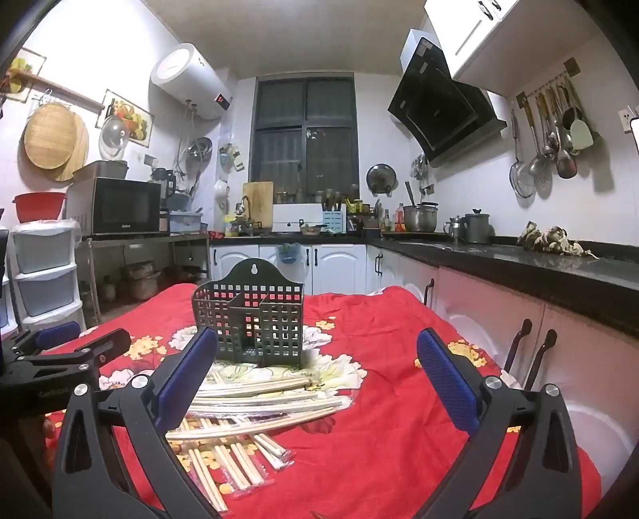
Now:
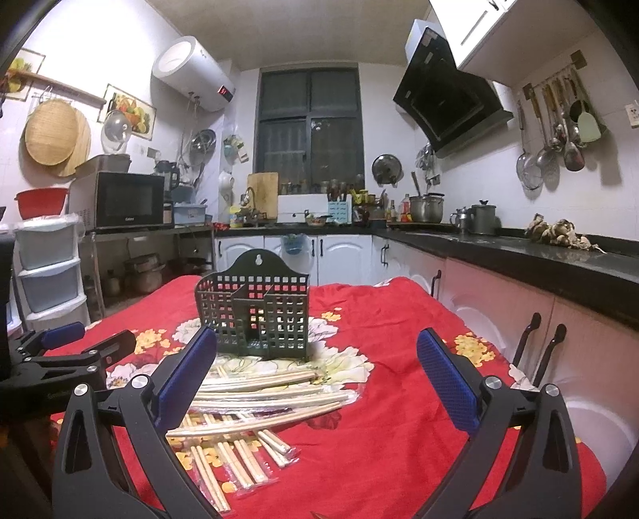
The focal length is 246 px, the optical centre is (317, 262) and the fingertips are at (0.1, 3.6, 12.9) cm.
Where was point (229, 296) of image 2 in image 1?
[225, 304]
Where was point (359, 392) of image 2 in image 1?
[352, 398]
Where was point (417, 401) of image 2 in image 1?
[411, 407]
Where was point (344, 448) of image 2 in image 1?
[339, 451]
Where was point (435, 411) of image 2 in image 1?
[427, 416]
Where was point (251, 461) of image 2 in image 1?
[247, 463]
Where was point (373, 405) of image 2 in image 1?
[367, 411]
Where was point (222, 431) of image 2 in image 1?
[219, 435]
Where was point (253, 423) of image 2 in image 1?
[249, 427]
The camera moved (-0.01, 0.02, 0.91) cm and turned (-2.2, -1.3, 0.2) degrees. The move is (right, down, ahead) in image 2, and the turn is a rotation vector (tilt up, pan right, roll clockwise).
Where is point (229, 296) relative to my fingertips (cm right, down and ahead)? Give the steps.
In image 1: (225, 304)
Lens distortion: small
Corrected for the turn = (225, 304) rotated by (2.2, 1.3, -0.2) degrees = (232, 294)
Parallax in x = 232 - 229 = 3 px, too small to triangulate
Estimated depth ≈ 34.7 cm
Right of the camera ≈ -13.1 cm
Down from the camera ≈ 5.1 cm
Offset = (right, down, depth) - fingertips = (-13.1, 5.1, 34.7) - (0.1, 3.6, 12.9) = (-13.2, 1.5, 21.8) cm
Between the fingers? no
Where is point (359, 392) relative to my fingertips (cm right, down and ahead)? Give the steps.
In image 1: (352, 398)
Lens distortion: too large to triangulate
Estimated depth ≈ 27.0 cm
Right of the camera ≈ 5.2 cm
Down from the camera ≈ 16.2 cm
Offset = (right, down, depth) - fingertips = (5.2, 16.2, 27.0) - (0.1, 3.6, 12.9) = (5.1, 12.6, 14.1) cm
Between the fingers? no
